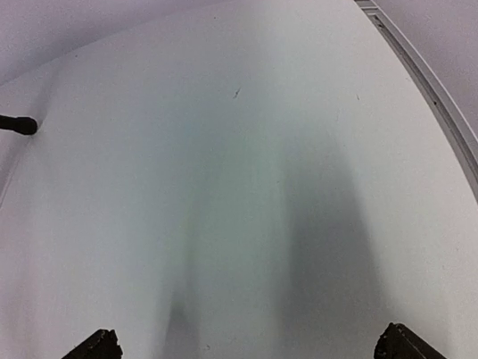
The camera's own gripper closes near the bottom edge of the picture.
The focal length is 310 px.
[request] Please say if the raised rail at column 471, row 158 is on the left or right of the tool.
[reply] Pretty sure it's right.
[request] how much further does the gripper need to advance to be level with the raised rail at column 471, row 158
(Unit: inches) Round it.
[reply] That'd be 4 inches.
